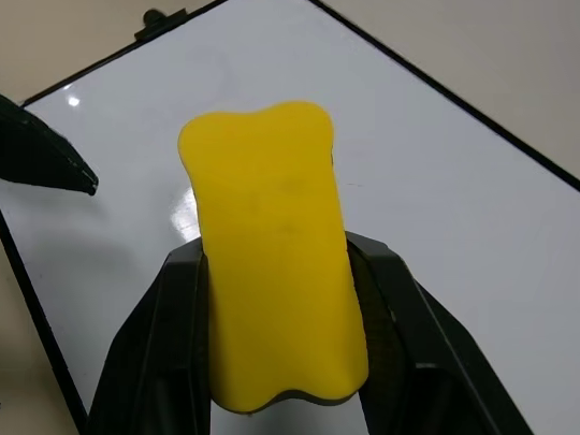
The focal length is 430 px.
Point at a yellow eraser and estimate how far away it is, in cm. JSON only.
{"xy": [286, 331], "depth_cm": 7.9}
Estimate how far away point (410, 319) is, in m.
0.07
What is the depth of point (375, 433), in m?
0.07
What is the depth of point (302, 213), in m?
0.09
